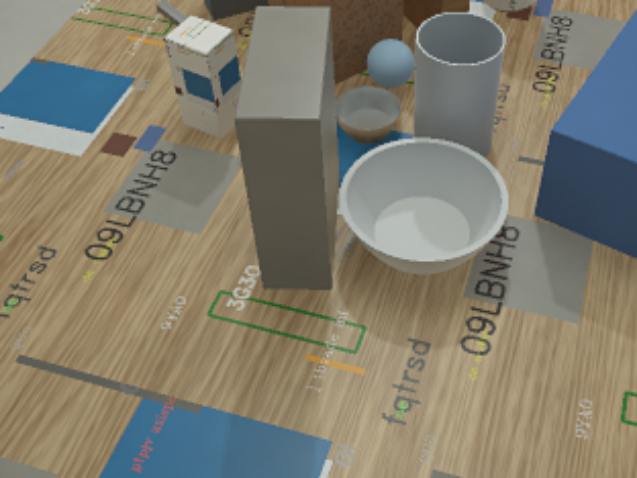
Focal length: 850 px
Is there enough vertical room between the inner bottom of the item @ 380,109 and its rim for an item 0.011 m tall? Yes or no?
Yes.
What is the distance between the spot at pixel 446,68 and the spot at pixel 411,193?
0.104 m.
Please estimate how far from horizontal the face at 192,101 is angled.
90°.
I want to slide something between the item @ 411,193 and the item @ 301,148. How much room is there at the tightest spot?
0.004 m.
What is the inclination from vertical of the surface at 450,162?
24°.
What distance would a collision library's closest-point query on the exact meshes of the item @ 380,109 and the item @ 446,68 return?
0.011 m.
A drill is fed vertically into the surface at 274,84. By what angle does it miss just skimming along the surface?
90°.
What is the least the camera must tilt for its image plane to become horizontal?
41°.
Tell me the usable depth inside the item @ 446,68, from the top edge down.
0.102 m.
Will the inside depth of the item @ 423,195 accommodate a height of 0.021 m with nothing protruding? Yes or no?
Yes.
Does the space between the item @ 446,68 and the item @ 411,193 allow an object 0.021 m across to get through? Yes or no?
No.
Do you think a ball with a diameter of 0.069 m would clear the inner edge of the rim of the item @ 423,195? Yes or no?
Yes.
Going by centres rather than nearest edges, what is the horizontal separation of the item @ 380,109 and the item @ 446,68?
0.072 m.
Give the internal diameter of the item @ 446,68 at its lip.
0.064 m.
